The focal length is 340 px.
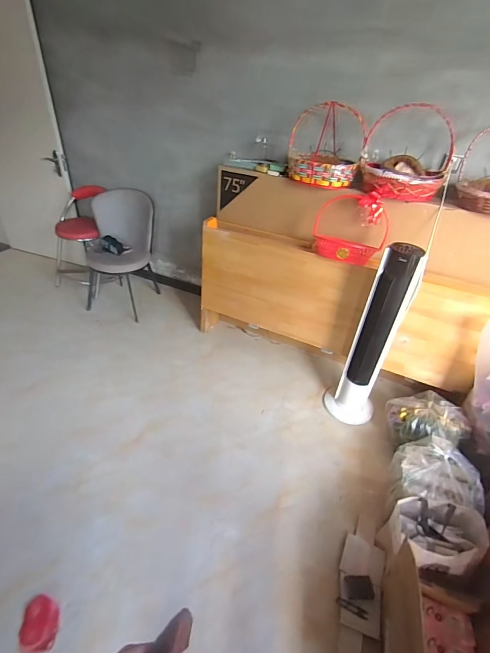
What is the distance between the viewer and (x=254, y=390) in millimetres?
2080

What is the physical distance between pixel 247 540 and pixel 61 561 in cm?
71.0

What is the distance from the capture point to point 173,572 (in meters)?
1.300

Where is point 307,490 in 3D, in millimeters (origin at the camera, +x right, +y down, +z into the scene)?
(290, 759, 1577)

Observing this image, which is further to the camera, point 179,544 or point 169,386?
point 169,386

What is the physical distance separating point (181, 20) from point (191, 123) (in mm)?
465

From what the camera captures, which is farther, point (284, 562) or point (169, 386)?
point (169, 386)

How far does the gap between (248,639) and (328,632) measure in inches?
10.87

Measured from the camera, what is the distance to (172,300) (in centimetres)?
268.5

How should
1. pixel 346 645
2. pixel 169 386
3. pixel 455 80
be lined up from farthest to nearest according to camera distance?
pixel 169 386
pixel 455 80
pixel 346 645

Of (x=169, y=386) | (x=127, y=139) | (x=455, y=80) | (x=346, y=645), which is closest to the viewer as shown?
(x=346, y=645)

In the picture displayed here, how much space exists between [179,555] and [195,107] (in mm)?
2300

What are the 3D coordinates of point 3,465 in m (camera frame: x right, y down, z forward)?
(-1.162, 0.668, 1.636)

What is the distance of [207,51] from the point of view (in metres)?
1.802

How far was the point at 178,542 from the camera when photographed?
1.379 metres

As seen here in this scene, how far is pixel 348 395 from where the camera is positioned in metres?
1.967

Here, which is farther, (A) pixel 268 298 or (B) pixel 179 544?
(A) pixel 268 298

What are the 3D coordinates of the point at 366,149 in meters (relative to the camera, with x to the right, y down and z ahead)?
(0.579, -0.845, 1.624)

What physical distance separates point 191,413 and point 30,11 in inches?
97.15

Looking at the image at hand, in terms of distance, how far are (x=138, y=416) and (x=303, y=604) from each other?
106.5 centimetres

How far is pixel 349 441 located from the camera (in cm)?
180.7

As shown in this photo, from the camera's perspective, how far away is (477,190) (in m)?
1.505

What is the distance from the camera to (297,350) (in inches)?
94.25
